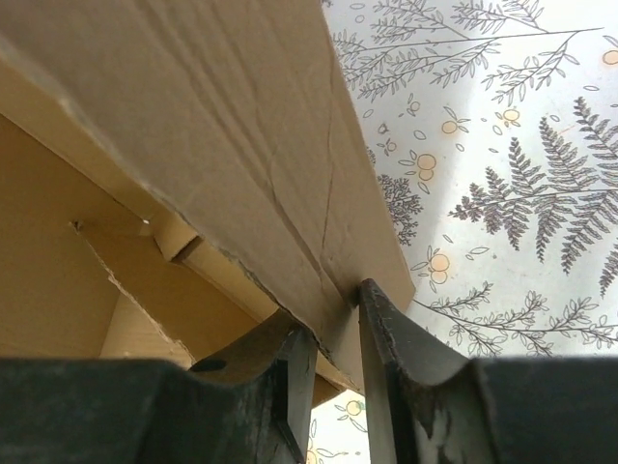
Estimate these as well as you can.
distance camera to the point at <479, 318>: 20.9 cm
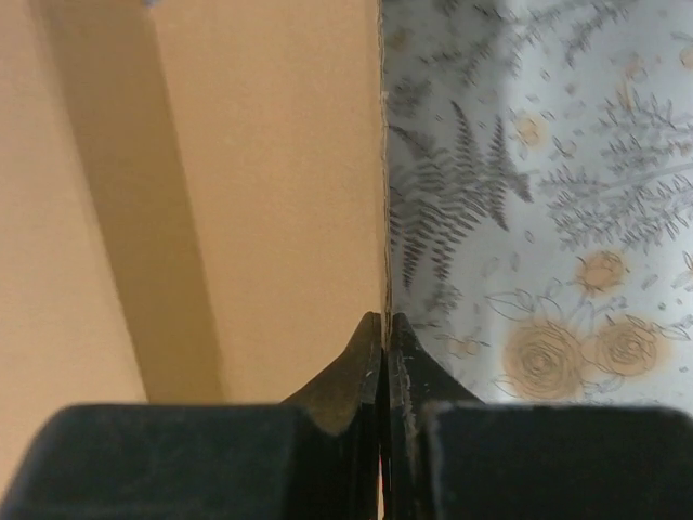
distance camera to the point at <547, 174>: 23.4 cm
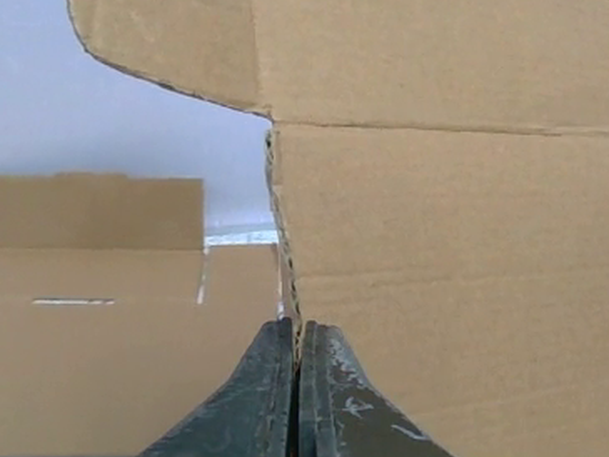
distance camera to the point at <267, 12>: 17.6 cm
